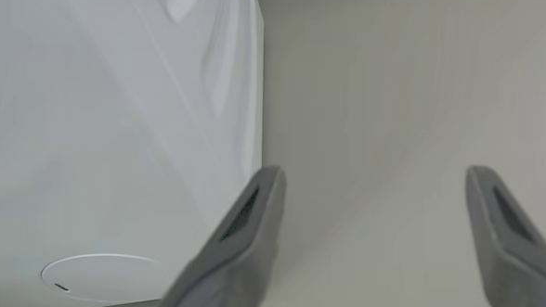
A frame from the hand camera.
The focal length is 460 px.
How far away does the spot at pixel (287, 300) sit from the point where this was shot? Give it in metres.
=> 0.496 m or so.
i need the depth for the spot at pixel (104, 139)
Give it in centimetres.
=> 29.9 cm, roughly.
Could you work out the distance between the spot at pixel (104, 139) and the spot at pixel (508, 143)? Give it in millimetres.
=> About 472 mm.
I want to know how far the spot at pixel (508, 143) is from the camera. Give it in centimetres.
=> 54.9 cm.
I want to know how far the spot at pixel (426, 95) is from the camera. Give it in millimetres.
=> Depth: 632 mm.
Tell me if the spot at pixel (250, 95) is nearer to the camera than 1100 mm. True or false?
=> True.
